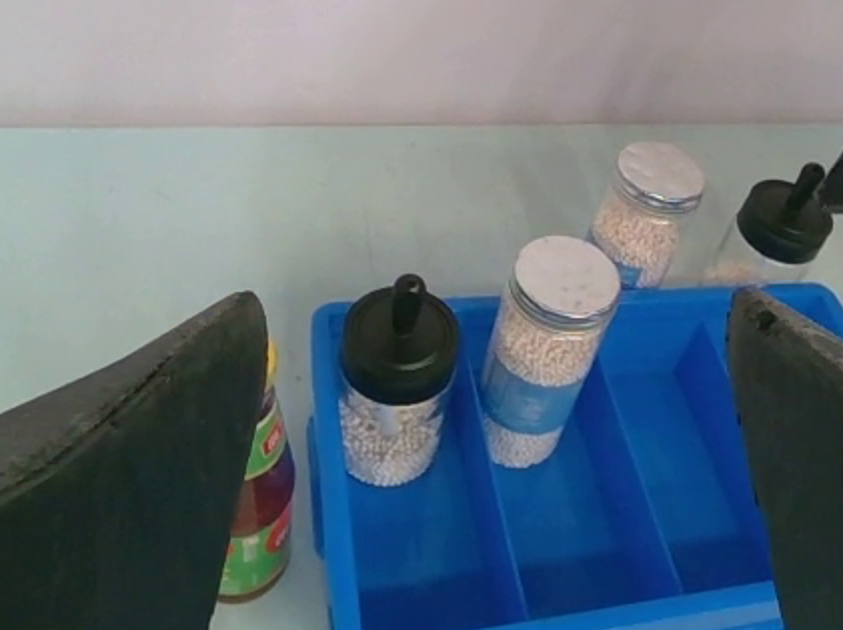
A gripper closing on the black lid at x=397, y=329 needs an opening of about 6.5 centimetres.
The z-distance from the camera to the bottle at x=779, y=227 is 58.3 centimetres.
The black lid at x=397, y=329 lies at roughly 44.2 centimetres from the camera.
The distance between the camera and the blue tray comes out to 49.1 centimetres.
